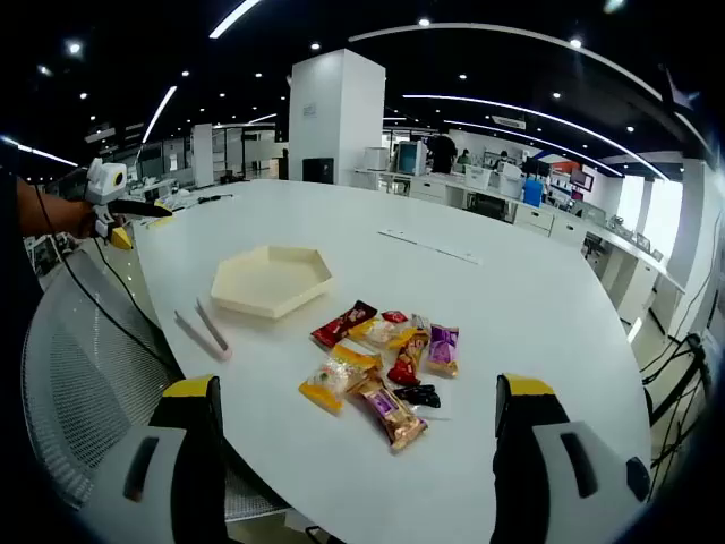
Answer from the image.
Query: Compare the depth of the worktop at pixel x=521, y=305 and pixel x=452, y=462. Which is farther?
Result: The worktop at pixel x=521, y=305.
Query: What's the camera depth reading for the tray at pixel x=273, y=280?
Result: Approximately 409 mm.
Query: Report the depth value at pixel x=206, y=133.
Result: Approximately 4541 mm.
Query: How far is pixel x=254, y=127 from where the picture was taken?
Result: Approximately 5292 mm.
Query: Work out how far pixel x=259, y=271 is from the camera's viewpoint.
Result: Approximately 435 mm.
